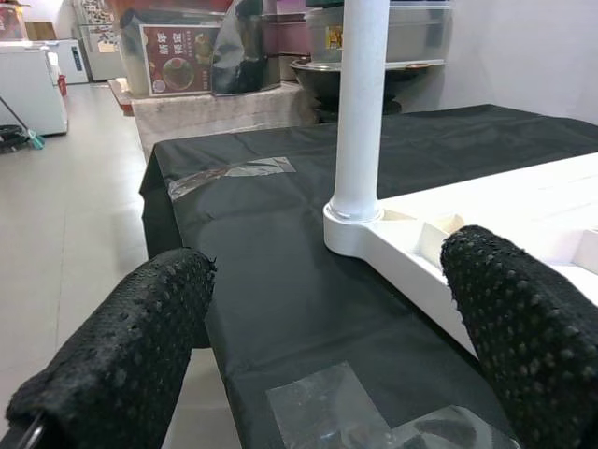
Prompt: Give me the depth of the spot at pixel (170, 302). Round it.
Response: 8 cm

Prompt: For the log: distance between the spot at pixel (170, 302) and the spot at pixel (504, 352)? Round it.
Response: 7 cm

Prompt: From the camera, how far is the spot at pixel (504, 352)? Round it.
Response: 7 cm

Prompt: How far apart, point to point, are the spot at pixel (379, 281) and the spot at pixel (184, 195)? Round it.
Response: 29 cm

Prompt: Tell me which of the spot at pixel (379, 281) and the spot at pixel (184, 195) sits nearer to the lens.
Response: the spot at pixel (379, 281)

